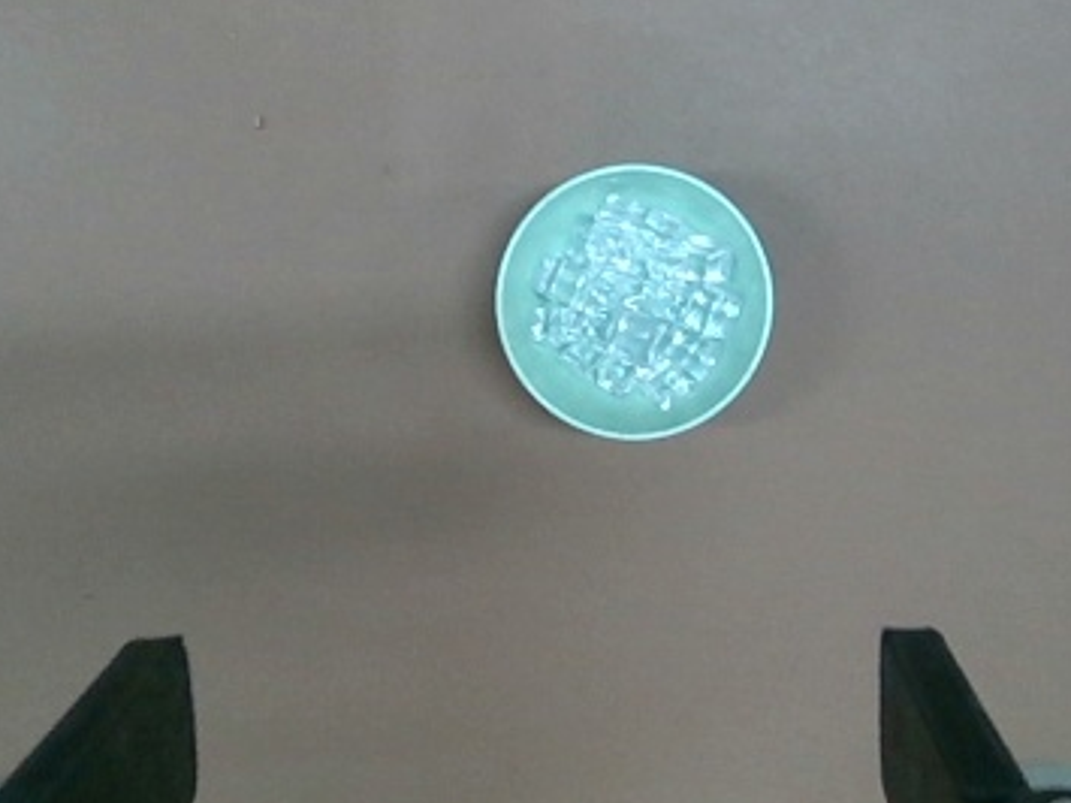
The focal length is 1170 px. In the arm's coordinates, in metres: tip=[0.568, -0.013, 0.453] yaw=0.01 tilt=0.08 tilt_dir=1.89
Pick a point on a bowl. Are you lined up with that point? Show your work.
Bowl: pixel (556, 224)
Where the gripper would land: (605, 309)
Offset right in the image ≈ -0.024 m
Offset up in the image ≈ 0.044 m
Image right, in the arm's axes = (cos(yaw), sin(yaw)) = (cos(0.01), sin(0.01)) = (1.000, 0.010)
Image up, in the arm's axes = (-sin(yaw), cos(yaw)) = (-0.010, 1.000)
Move = offset right * image right + offset up * image up = -0.024 * (1.000, 0.010) + 0.044 * (-0.010, 1.000) = (-0.024, 0.044) m
Target = tip + move = (0.568, -0.013) + (-0.024, 0.044) = (0.544, 0.031) m
Length of the move = sqrt((-0.024)^2 + 0.044^2) = 0.050 m
Lined up (within 0.02 m)? 0.050 >= 0.02, so no
